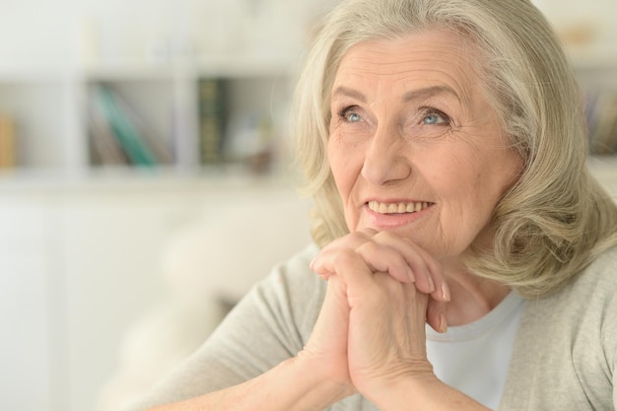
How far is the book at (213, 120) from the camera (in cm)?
402.7
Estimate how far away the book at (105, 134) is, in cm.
404.3
